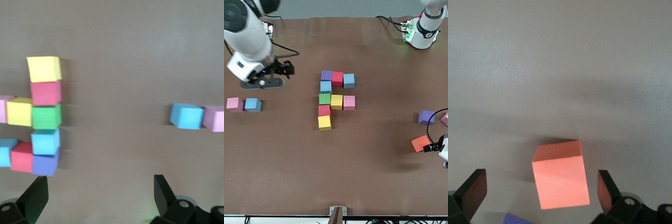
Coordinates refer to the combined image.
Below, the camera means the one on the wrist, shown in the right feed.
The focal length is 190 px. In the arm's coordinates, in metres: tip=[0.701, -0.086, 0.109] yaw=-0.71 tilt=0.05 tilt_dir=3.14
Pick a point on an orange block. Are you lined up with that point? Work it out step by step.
Orange block: at (559, 175)
Spot straight below the gripper: (547, 152)
Gap right in the picture ≈ 0.015 m
Gap up in the picture ≈ -0.022 m
Picture right, in the arm's axes = (cos(yaw), sin(yaw)) = (cos(-0.71), sin(-0.71)) = (0.758, -0.652)
Picture up, in the arm's axes = (-sin(yaw), cos(yaw)) = (0.652, 0.758)
Move = gap right × picture right + gap up × picture up = 0.015 × (0.758, -0.652) + (-0.022) × (0.652, 0.758) = (-0.003, -0.026) m
Target = tip + move = (0.701, -0.086) + (-0.003, -0.026) = (0.698, -0.112) m
Length of the move = √((-0.003)² + (-0.026)²) = 0.026 m
Lined up (within 0.02 m)? 0.026 ≥ 0.02, so no
